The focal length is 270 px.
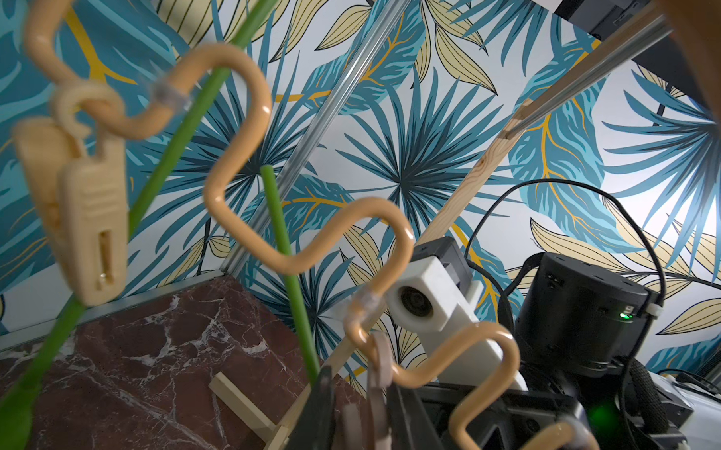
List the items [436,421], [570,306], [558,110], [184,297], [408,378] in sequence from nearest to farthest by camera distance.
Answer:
[408,378] < [436,421] < [570,306] < [184,297] < [558,110]

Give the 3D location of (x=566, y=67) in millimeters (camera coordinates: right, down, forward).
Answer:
(459, -329, 594)

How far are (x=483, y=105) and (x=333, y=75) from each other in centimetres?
36.1

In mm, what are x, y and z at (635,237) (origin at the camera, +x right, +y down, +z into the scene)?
(608, 25, 591)

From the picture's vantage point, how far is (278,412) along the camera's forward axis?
48.5 centimetres

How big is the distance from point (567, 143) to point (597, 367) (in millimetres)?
591

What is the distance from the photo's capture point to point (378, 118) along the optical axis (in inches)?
26.93

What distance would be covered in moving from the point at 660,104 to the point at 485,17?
41.0 cm

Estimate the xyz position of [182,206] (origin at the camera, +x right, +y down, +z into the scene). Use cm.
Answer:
(-32.2, -3.2, 48.6)

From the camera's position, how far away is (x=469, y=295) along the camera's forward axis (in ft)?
0.50

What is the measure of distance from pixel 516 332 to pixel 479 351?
0.08 meters

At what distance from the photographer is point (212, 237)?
0.62 m

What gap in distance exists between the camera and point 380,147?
2.248ft

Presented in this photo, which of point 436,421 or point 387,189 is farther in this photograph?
point 387,189

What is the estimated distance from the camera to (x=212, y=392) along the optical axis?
1.441 ft

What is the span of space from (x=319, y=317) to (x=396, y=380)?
0.69 metres

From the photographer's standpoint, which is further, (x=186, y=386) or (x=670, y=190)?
(x=670, y=190)

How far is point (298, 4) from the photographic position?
436 millimetres

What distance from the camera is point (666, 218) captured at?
0.58 m

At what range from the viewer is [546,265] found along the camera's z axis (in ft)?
0.62

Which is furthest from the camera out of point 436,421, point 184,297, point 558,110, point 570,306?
point 558,110

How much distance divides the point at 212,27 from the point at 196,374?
0.49 metres

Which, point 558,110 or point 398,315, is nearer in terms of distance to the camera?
point 398,315
